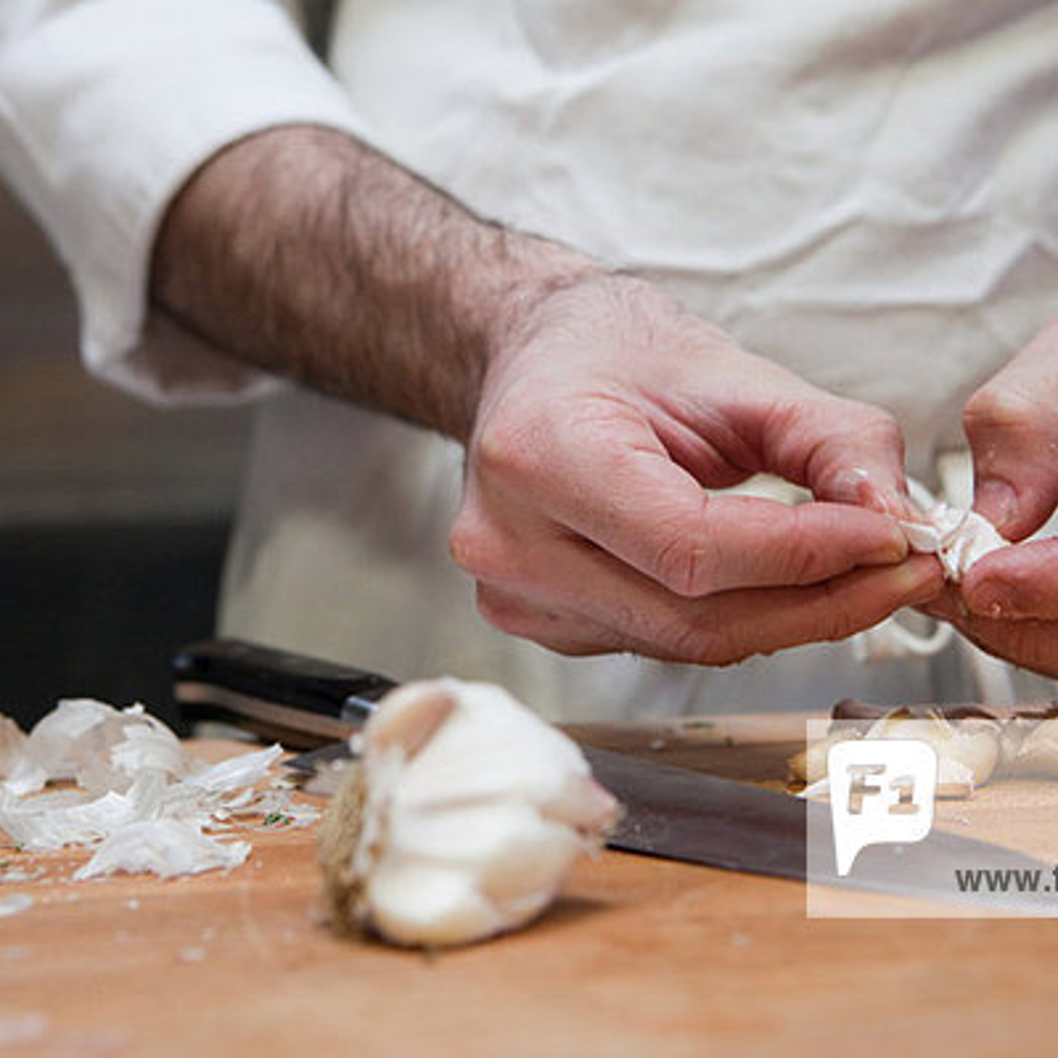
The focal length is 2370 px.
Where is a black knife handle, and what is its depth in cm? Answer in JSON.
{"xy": [276, 675], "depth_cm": 71.6}
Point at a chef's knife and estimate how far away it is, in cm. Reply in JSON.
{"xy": [641, 792], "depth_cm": 62.4}
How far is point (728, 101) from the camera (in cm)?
81.3
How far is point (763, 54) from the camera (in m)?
0.81
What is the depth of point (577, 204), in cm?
82.6
